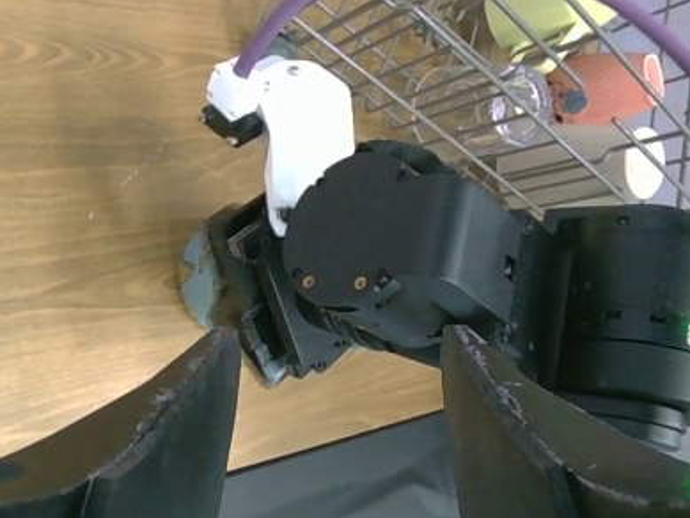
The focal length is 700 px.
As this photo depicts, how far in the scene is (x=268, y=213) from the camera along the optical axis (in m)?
0.312

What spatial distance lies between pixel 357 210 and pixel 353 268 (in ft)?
0.070

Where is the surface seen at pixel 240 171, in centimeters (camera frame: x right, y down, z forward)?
(-8.1, -6.8, 53.8)

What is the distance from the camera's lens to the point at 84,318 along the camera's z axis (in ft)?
1.491

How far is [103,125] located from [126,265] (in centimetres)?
9.7

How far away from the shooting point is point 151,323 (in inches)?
19.01

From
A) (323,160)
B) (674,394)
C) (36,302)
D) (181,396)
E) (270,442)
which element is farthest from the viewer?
(270,442)

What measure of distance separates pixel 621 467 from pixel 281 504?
1.614 feet

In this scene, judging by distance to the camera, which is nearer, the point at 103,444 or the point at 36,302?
the point at 103,444

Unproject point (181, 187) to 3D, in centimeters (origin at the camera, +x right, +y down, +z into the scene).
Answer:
(-11.9, -5.2, 50.7)

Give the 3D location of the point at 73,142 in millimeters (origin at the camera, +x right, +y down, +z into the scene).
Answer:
(-181, -77, 461)

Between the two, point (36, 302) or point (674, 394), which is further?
point (36, 302)

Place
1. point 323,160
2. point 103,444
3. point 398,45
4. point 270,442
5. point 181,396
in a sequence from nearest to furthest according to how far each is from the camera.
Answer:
point 103,444
point 181,396
point 323,160
point 270,442
point 398,45

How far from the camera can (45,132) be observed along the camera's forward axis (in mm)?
450

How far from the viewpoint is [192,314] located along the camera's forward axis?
0.502 m

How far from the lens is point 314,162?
307mm

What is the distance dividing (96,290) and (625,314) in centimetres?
34.4

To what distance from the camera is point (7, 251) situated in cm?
42.9

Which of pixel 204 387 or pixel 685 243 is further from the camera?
pixel 685 243

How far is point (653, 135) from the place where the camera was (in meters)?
0.529

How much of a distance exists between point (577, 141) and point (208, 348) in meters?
0.518

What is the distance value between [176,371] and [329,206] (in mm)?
142

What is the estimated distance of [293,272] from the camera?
255 mm
